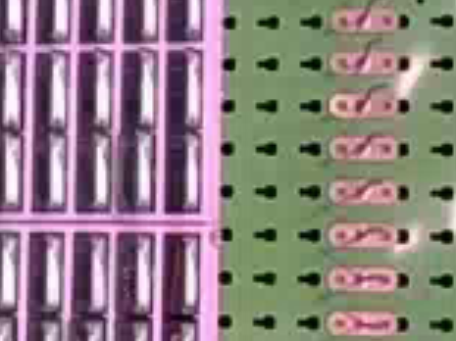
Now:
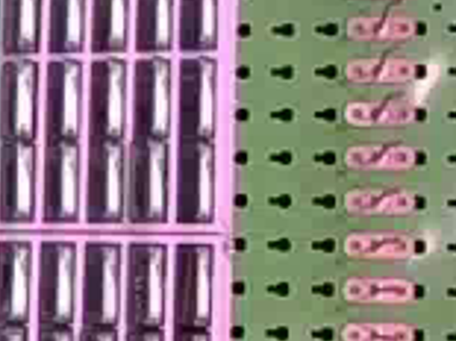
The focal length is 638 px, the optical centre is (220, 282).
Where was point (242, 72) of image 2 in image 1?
[228, 63]
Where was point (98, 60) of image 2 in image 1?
[85, 51]
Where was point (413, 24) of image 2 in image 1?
[396, 17]
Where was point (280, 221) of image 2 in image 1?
[267, 212]
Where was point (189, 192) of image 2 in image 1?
[177, 181]
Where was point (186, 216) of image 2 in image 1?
[174, 205]
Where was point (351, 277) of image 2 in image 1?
[336, 267]
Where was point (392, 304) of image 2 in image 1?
[377, 292]
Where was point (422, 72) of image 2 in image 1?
[405, 64]
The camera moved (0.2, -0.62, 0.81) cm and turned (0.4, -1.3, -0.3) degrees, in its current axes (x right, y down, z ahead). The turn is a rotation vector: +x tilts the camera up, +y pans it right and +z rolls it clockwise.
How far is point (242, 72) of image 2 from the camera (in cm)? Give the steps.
Match in image 1: (228, 63)
Lens distortion: small
Corrected for the turn = (228, 63) rotated by (-0.4, 1.3, 0.3) degrees = (244, 68)
Parallax in y = 68 − 72 = -4 px, too small to triangulate
Depth by eye ≈ 74.4 cm
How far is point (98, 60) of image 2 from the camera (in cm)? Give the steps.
Match in image 1: (85, 51)
Lens distortion: small
Corrected for the turn = (85, 51) rotated by (-0.4, 1.3, 0.3) degrees = (102, 56)
Parallax in x = 102 − 98 = 4 px, too small to triangulate
Depth by eye ≈ 59.2 cm
